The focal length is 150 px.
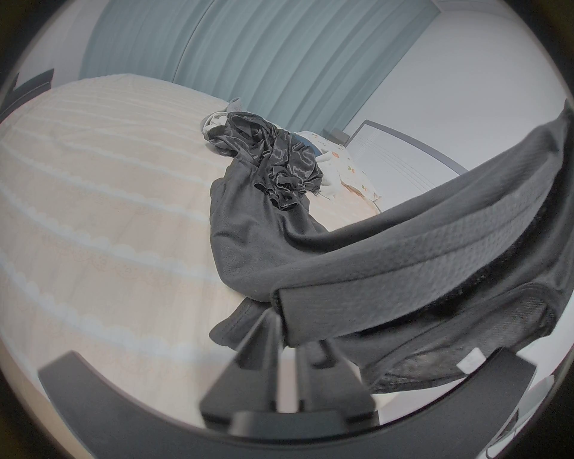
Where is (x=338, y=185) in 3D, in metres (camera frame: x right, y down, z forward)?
(0.167, -0.139, 0.470)

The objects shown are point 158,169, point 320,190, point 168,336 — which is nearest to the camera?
point 168,336

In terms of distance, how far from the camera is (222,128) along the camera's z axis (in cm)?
30.8

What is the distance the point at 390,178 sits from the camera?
2.385 feet

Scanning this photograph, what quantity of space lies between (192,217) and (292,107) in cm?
154.2

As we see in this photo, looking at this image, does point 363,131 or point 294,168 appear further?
point 363,131

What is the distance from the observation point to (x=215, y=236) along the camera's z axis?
0.17 m

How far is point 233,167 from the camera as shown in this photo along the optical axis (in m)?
0.27

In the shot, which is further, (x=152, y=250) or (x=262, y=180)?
(x=262, y=180)

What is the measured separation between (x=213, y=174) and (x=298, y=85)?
145.4 cm

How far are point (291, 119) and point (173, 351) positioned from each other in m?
1.71

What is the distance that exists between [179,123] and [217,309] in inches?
18.60

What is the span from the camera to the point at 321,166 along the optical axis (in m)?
0.43

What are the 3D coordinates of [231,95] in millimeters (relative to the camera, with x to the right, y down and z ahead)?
(-487, -1199, 1074)

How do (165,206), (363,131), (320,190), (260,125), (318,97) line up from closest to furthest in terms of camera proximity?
(165,206) → (260,125) → (320,190) → (363,131) → (318,97)

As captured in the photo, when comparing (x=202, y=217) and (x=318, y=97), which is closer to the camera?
(x=202, y=217)

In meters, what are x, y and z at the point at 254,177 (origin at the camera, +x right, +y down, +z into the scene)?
(-0.062, -0.104, 0.301)

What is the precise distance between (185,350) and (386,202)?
90.3 centimetres

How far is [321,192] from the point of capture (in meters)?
0.46

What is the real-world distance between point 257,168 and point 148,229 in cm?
25.2

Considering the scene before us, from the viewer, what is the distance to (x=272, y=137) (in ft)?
1.28

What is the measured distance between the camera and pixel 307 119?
1350mm

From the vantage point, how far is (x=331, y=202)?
1.598 ft
